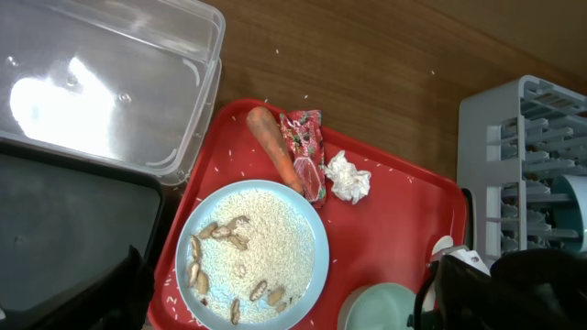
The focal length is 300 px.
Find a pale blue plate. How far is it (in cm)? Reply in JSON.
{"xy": [294, 313], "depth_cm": 36.6}
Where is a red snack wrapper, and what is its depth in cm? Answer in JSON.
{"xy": [300, 122], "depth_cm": 39.9}
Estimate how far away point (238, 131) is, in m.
0.39
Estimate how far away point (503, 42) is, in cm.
58.1
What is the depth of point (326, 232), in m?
0.40
